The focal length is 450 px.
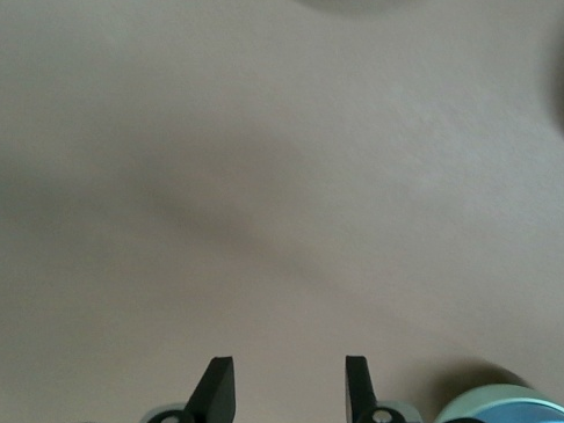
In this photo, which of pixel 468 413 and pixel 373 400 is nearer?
pixel 373 400

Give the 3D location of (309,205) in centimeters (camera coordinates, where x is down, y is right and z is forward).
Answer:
(-0.5, 2.2, 35.6)

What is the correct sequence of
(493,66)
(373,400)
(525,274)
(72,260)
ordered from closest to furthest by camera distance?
(373,400) < (493,66) < (525,274) < (72,260)

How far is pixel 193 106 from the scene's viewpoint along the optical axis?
0.347 metres

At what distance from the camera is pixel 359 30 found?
32.8 cm

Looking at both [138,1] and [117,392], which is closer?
[138,1]

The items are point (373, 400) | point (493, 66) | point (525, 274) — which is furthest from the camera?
point (525, 274)

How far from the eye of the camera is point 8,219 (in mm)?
375

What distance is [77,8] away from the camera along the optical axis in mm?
338

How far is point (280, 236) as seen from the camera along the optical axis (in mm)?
363

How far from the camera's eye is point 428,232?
35.4 centimetres

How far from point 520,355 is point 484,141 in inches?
7.35

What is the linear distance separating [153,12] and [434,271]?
294 millimetres

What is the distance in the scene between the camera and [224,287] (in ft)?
1.229

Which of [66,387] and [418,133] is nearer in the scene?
[418,133]

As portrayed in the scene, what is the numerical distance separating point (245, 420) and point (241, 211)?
187 mm

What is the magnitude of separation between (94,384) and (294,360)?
174 mm

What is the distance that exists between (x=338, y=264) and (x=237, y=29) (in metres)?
0.197

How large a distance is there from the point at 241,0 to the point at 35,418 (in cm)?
39.3

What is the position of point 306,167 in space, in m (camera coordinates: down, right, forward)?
(-0.034, 0.020, 0.351)

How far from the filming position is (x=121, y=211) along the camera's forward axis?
0.368m

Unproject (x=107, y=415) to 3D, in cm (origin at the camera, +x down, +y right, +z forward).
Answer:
(17.9, -15.2, 40.4)

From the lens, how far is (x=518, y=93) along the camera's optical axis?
1.079ft
